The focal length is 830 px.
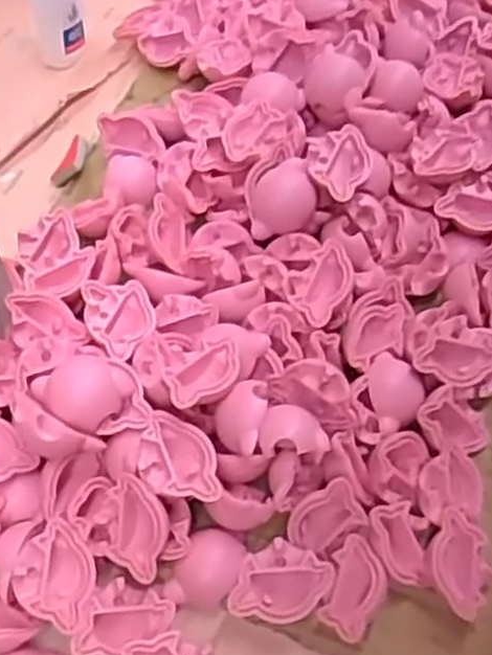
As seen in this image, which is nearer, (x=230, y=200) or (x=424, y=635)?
(x=424, y=635)

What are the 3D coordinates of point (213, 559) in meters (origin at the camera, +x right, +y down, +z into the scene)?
(-0.012, 0.086, 0.306)

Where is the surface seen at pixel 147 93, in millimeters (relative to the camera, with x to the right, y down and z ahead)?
(-55, -128, 464)

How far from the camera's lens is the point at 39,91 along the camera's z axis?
47.1 cm

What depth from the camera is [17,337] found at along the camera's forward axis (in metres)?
0.333

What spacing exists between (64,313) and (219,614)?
0.451 ft

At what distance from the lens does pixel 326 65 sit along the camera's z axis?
41.0cm

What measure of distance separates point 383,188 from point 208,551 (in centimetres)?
19.0

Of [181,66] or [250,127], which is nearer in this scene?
[250,127]

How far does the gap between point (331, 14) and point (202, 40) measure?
69 millimetres

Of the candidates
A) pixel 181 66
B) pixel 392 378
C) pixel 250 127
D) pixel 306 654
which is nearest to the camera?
pixel 306 654

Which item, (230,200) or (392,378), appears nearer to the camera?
(392,378)

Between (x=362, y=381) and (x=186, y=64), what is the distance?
0.223 meters

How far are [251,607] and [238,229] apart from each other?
168 mm

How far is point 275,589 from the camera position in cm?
29.8

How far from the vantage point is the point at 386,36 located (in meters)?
0.455

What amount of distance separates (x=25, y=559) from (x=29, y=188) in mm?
215

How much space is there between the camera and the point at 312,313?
0.350m

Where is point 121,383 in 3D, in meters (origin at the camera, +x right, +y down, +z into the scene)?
(-0.047, 0.021, 0.311)

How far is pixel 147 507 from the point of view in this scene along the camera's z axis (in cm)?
29.7

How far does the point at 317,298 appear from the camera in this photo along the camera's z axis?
356mm

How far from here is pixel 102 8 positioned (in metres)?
0.514

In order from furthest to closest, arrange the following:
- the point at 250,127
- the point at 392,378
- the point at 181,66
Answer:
the point at 181,66 > the point at 250,127 > the point at 392,378
